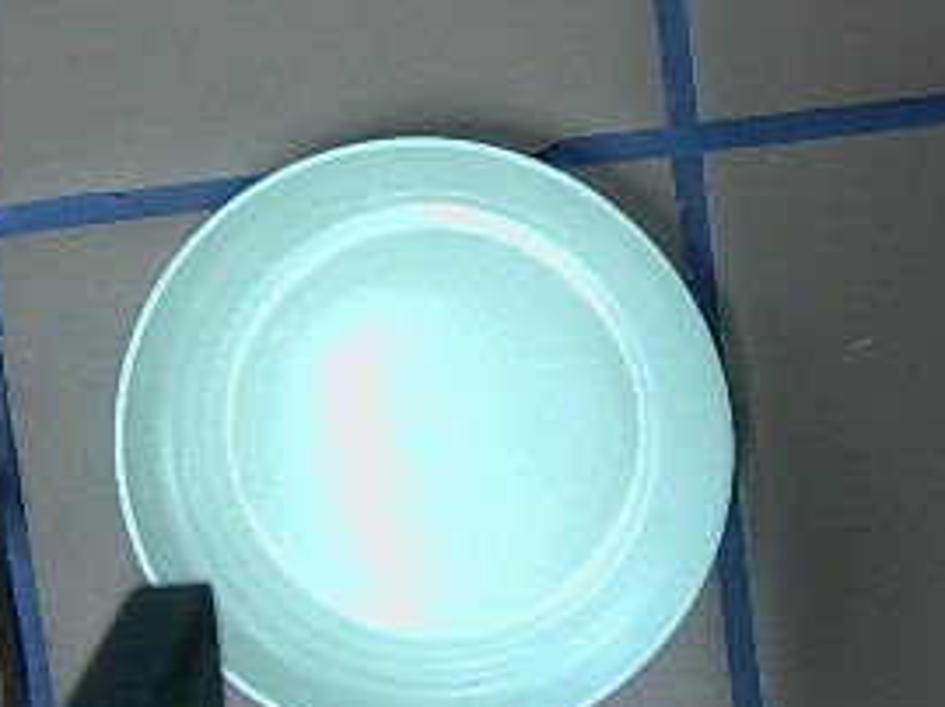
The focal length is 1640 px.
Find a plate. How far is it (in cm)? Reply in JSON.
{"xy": [428, 425], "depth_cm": 53.3}
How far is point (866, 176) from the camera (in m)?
0.530
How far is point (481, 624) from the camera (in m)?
0.537
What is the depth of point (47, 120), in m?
0.534
